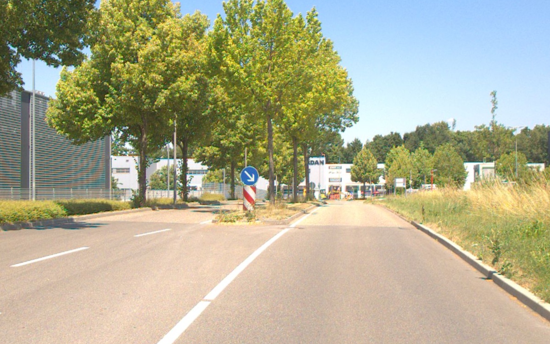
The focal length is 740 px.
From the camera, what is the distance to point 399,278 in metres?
11.1

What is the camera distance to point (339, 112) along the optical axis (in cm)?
5398

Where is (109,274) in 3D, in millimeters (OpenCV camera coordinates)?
(-2292, 1360, 10170)

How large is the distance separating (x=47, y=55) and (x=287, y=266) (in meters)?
10.8

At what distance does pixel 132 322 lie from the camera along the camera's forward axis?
7191 mm

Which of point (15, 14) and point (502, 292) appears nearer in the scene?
point (502, 292)

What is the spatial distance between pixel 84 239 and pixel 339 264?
5.95 meters

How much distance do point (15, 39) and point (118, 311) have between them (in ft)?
38.6

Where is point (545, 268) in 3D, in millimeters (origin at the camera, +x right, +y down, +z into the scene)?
(3702, 1264, 10386)

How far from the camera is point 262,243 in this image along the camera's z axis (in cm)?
1554

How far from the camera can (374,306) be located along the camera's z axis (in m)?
8.73

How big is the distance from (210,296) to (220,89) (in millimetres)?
24781

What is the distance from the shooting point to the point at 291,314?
26.0ft

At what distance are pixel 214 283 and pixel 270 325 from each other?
274cm

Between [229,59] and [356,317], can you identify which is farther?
[229,59]

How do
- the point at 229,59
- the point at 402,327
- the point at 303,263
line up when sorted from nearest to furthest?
1. the point at 402,327
2. the point at 303,263
3. the point at 229,59

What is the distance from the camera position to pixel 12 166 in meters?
45.7

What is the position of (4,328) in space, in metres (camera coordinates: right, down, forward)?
(-2.47, 1.36, 6.66)

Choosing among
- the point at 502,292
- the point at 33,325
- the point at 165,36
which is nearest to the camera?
the point at 33,325

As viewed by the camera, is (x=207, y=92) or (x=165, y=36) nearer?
(x=165, y=36)

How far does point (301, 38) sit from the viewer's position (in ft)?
94.9

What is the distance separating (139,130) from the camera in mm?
36728

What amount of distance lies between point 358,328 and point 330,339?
55 cm
